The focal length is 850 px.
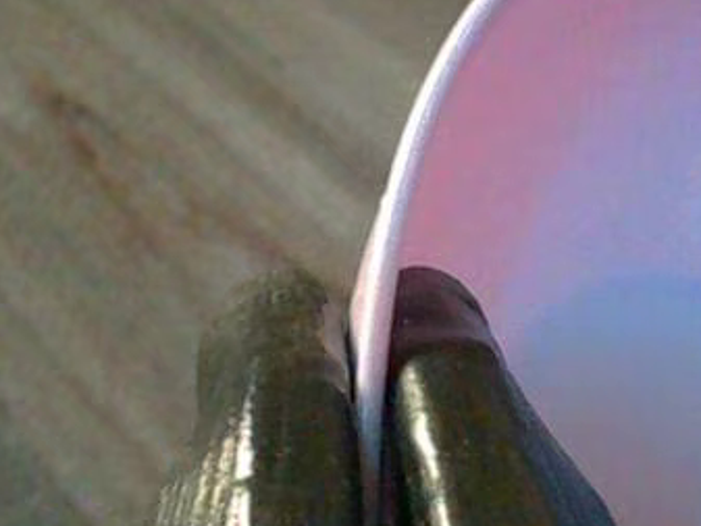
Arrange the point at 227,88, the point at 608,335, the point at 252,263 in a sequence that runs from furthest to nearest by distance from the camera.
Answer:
the point at 227,88 > the point at 252,263 > the point at 608,335

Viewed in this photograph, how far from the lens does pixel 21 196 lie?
19.0 cm

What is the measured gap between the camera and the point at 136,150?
217 millimetres

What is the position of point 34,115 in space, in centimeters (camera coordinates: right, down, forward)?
(-8.3, -3.9, 21.5)

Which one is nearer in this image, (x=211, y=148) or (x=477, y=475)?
(x=477, y=475)

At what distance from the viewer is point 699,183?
0.135 m

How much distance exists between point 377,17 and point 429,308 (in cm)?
27.8

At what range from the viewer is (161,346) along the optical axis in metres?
0.170

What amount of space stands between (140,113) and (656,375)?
15.4 cm

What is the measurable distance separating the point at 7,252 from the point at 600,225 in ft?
0.393

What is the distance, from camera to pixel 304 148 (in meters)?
0.244

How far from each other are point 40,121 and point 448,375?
0.576 ft

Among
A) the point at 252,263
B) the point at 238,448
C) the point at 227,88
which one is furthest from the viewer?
the point at 227,88

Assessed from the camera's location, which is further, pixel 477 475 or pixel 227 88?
pixel 227 88

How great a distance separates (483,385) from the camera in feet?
0.224

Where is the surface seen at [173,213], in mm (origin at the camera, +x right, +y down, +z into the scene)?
(-43, -12, 203)

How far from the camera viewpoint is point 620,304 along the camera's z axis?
135 mm

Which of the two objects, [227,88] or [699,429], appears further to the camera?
[227,88]

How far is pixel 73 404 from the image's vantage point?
15.3 cm

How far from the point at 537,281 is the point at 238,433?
74 mm

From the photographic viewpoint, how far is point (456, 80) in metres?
0.079

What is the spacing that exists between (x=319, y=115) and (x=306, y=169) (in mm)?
32

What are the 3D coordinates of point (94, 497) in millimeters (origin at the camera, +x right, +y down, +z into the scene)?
(-43, 40, 141)
